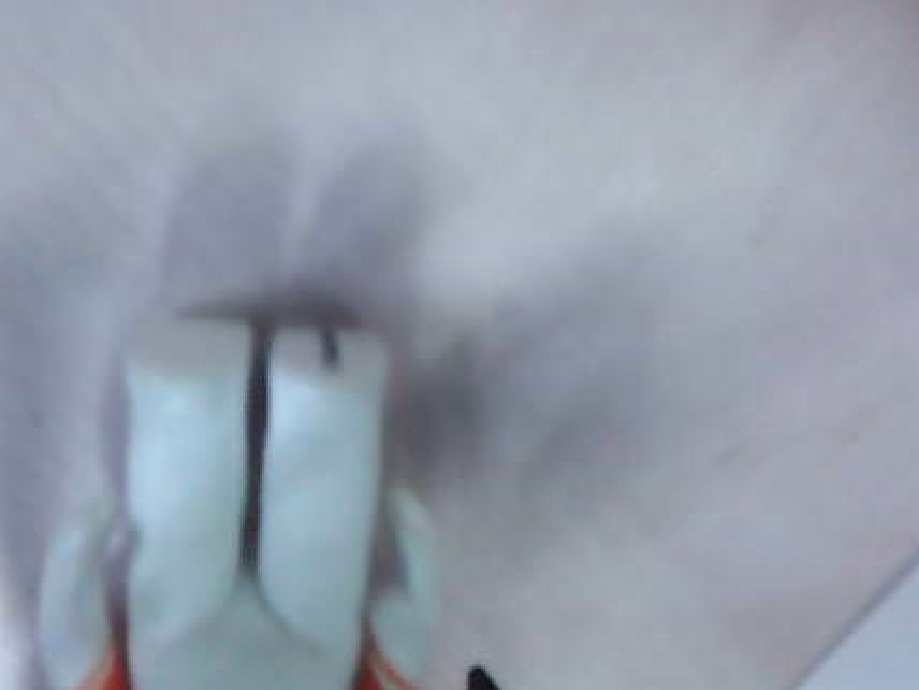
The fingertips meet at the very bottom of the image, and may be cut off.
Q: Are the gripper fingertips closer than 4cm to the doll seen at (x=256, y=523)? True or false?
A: True
